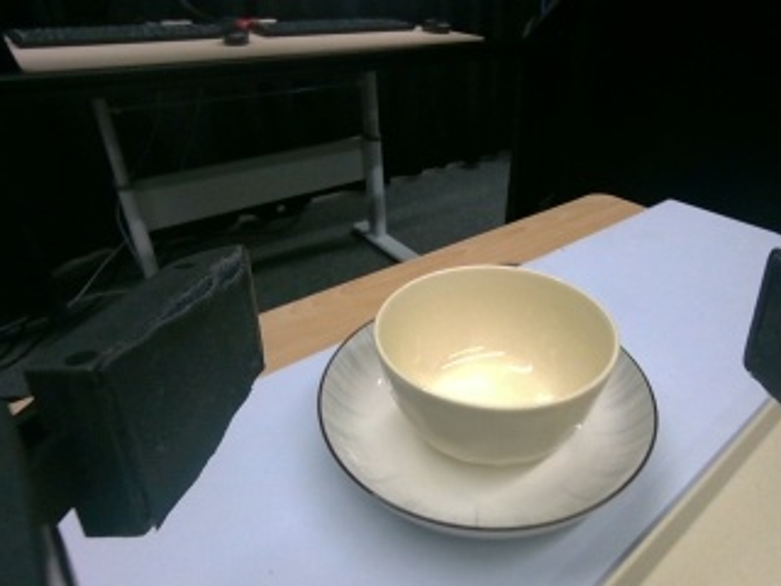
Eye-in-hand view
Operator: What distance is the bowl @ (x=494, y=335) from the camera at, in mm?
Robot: 327 mm
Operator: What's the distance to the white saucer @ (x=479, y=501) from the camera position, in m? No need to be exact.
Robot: 0.26 m
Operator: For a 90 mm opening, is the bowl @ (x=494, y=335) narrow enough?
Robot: no
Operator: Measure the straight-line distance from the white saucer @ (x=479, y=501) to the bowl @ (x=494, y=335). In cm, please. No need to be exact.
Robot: 10 cm
